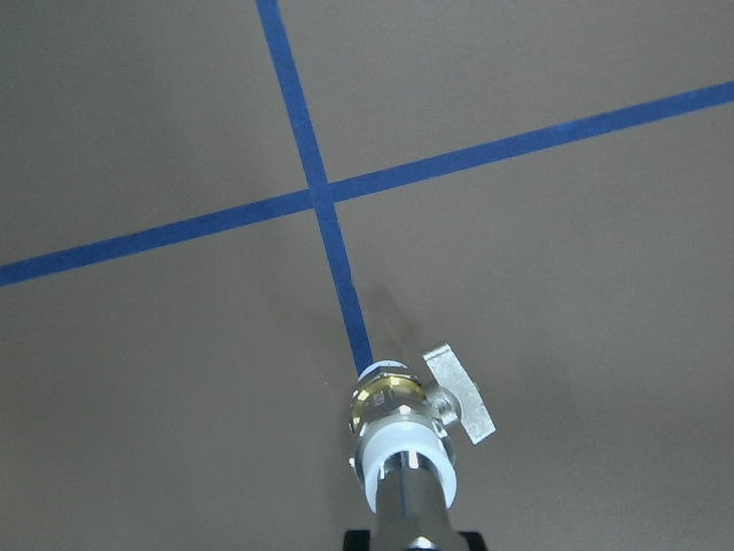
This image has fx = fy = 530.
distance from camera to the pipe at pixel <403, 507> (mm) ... 147
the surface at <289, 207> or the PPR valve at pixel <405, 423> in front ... PPR valve at pixel <405, 423>
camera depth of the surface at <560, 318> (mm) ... 282
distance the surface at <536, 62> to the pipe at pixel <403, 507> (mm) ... 216
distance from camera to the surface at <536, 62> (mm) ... 260
